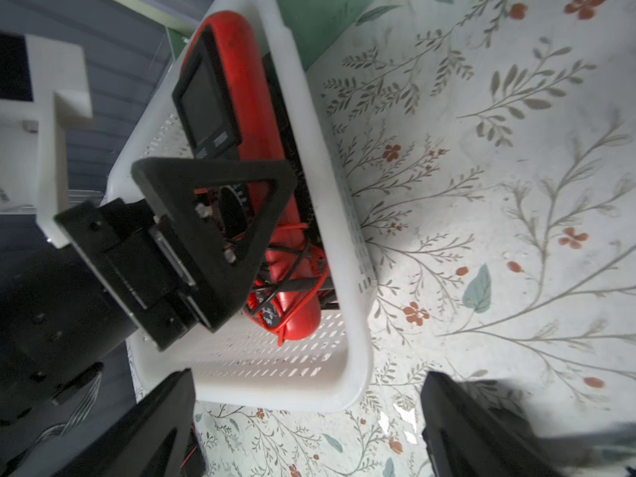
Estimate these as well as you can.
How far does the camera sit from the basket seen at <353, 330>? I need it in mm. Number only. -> 138
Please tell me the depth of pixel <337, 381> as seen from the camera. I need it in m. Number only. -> 0.156
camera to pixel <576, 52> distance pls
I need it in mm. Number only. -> 164
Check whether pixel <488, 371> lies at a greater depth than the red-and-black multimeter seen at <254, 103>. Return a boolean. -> true
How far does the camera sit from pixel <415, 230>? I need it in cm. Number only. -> 22.5
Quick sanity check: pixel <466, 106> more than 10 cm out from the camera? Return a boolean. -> true
